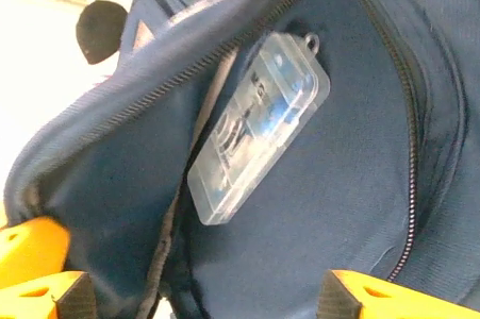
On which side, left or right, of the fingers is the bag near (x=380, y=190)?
Right
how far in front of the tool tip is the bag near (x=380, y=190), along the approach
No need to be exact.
7 centimeters
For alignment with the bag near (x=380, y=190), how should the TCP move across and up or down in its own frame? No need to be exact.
Right 7 centimeters, then down 2 centimeters
